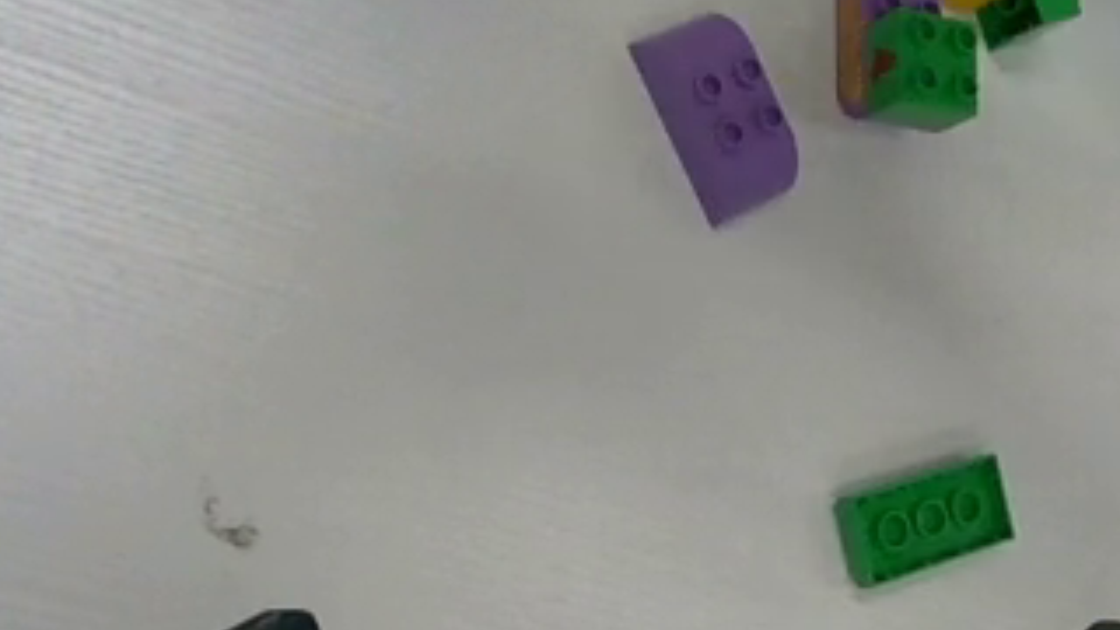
I'm curious, is the purple brick at (x=705, y=82) wider than 7 cm?
a. Yes
b. No

b.

Would the green brick at (x=946, y=512) be narrow enough for fingers opened to 2 cm?
a. No
b. Yes

a.

The purple brick at (x=705, y=82) is fixed in place; which horizontal direction should the green brick at (x=946, y=512) be shifted to reach it?
a. right
b. left

b.

With the green brick at (x=946, y=512) as the fixed target, is the purple brick at (x=705, y=82) moved down or up in the image?
a. up
b. down

b.

